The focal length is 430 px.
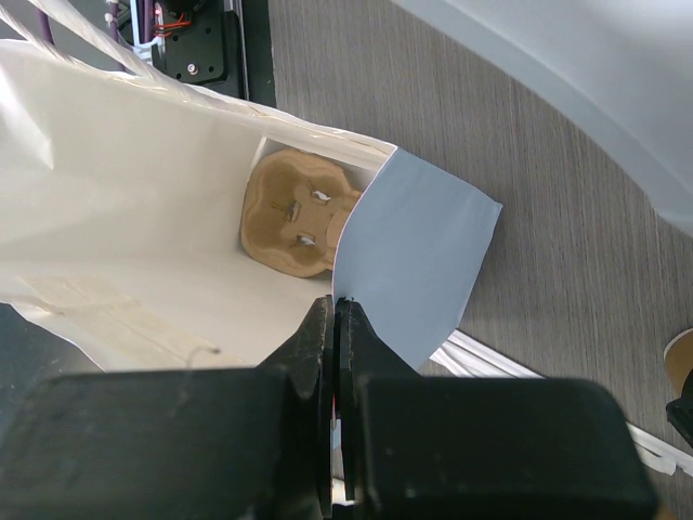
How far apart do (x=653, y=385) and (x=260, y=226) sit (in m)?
0.362

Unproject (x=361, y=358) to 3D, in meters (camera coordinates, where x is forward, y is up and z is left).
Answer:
(0.091, -0.021, -0.003)

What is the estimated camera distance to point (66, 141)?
0.251m

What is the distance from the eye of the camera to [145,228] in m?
0.307

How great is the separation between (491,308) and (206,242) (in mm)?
260

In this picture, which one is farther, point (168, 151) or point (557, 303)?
point (557, 303)

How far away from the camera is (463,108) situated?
15.11 inches

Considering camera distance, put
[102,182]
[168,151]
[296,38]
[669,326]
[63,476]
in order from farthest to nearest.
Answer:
1. [296,38]
2. [669,326]
3. [168,151]
4. [102,182]
5. [63,476]

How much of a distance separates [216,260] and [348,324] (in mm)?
257

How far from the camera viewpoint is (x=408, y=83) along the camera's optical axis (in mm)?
396

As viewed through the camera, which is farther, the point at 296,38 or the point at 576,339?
the point at 296,38

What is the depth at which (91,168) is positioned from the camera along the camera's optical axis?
265mm

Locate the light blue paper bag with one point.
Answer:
[422, 244]

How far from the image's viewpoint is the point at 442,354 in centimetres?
39.7

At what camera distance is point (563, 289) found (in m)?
0.371

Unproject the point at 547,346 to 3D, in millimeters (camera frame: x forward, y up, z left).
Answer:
(377, -77, -178)

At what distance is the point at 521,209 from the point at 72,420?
390mm

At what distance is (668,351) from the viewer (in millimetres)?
341
